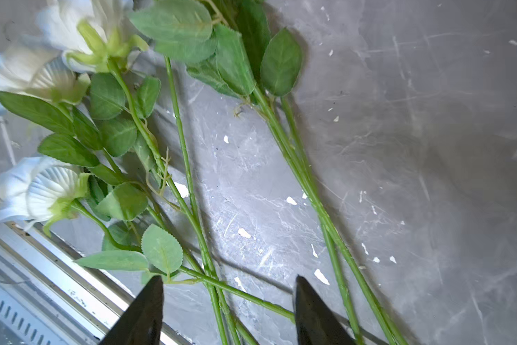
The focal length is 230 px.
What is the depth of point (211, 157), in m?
0.229
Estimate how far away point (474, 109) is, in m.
0.183
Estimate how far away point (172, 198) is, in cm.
24.0
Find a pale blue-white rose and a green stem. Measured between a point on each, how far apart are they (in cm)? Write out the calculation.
Pale blue-white rose: pixel (28, 70), depth ≈ 19.3 cm
Green stem: pixel (287, 108), depth ≈ 20.3 cm
Gap in the image plane ≈ 21.9 cm
Depth gap = 20.3 - 19.3 = 1.0 cm
Total distance = √(gap in the image plane² + depth gap²) = √(21.9² + 1.0²) = 21.9 cm
